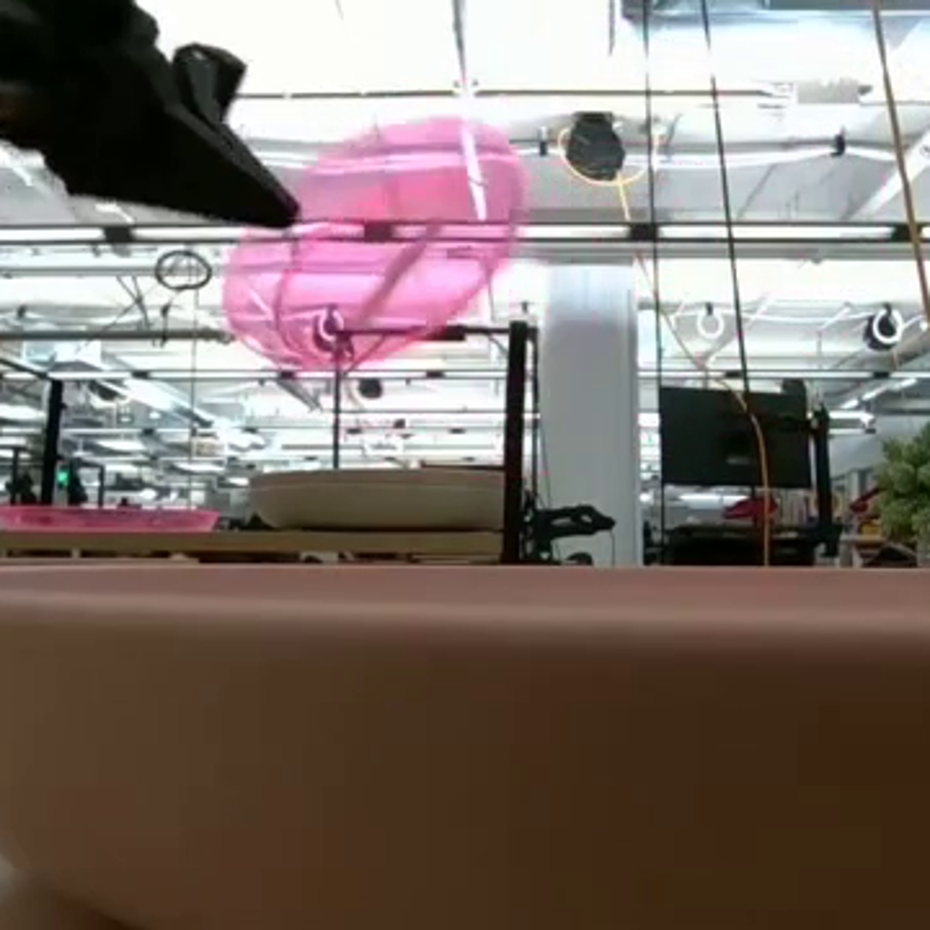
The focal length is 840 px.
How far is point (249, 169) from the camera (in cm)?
32.2
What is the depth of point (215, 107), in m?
0.341
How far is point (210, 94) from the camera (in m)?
0.339
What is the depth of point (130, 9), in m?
0.334
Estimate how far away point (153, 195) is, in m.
0.318
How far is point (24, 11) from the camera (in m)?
0.248
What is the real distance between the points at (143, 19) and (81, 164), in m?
0.080
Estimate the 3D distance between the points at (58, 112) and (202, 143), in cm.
4.8
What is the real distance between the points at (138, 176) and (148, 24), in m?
0.074
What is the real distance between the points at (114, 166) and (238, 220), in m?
0.047
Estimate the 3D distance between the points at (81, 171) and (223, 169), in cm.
4.9
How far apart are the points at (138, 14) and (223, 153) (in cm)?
7.7
